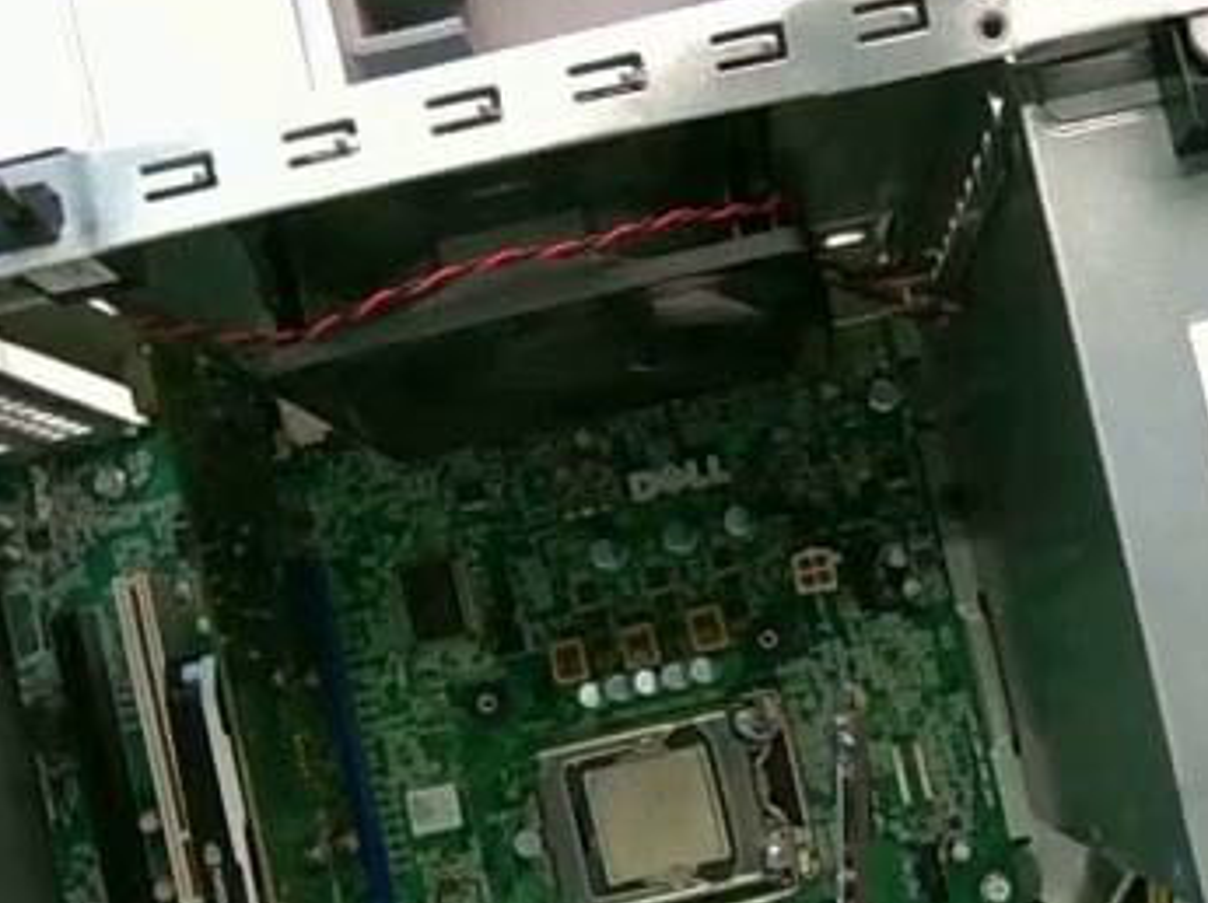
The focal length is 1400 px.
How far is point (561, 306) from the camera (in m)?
0.241
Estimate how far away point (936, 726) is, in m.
0.362
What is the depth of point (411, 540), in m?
0.363
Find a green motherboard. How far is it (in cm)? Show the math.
Location: (442, 754)
Endpoints: (65, 892), (987, 735)
Size in the image = √((987 - 65)² + (892 - 735)²) = 935 px
Real size ≈ 24.3 cm
Depth = focal length · real size / size in the image = 1400 · 24.3 / 935 = 36.4 cm
